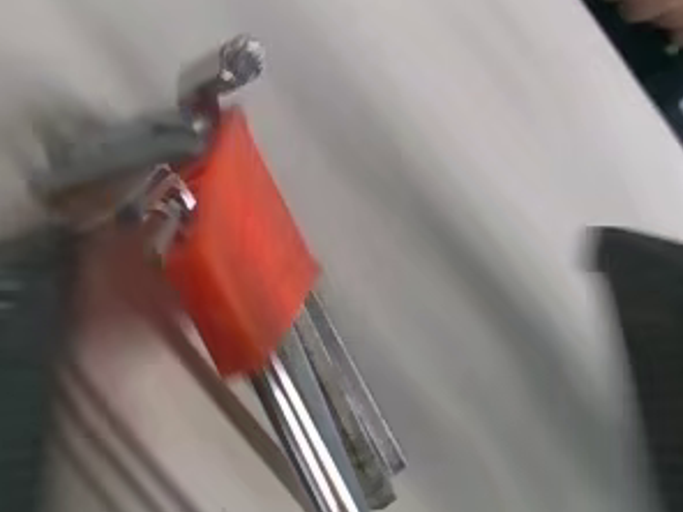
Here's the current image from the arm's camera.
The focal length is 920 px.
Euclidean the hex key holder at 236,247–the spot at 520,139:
8.4 in
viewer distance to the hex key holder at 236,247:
4.1 in
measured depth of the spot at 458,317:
7.6 in
